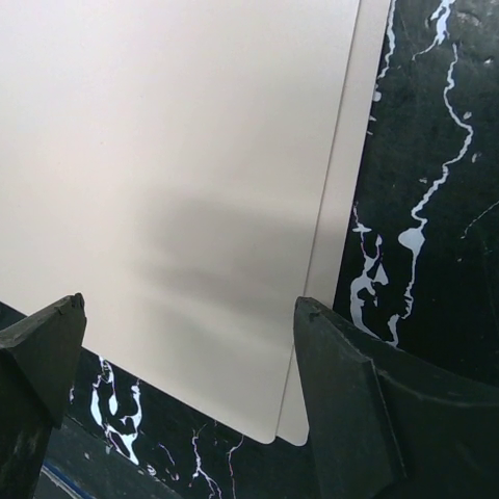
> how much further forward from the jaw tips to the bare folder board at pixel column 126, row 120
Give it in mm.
75 millimetres more.
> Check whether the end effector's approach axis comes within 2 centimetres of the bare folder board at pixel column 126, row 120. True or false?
False.
